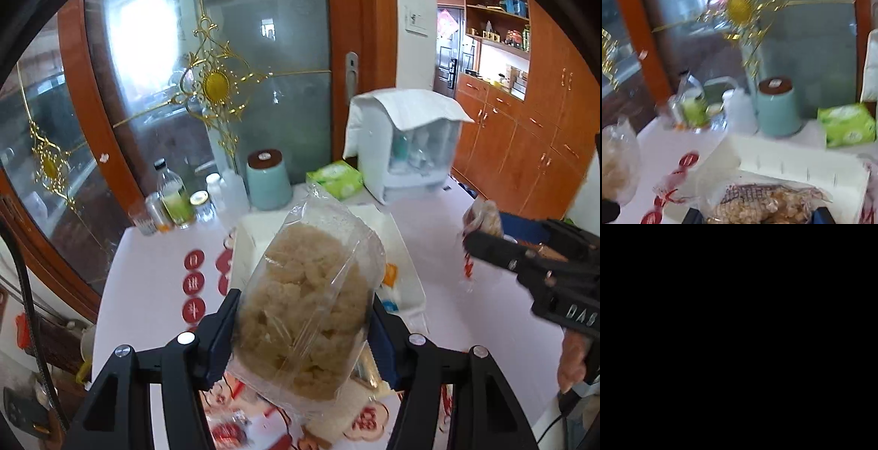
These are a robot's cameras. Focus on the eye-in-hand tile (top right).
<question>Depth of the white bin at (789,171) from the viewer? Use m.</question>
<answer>0.500</answer>
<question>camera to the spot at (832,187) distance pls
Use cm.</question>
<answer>44.4</answer>
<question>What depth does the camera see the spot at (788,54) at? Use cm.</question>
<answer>63.6</answer>
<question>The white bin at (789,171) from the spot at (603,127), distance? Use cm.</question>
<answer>111.9</answer>
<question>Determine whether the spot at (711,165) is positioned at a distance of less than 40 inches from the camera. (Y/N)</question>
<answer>Y.</answer>
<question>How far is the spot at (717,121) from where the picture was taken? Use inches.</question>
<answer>28.1</answer>
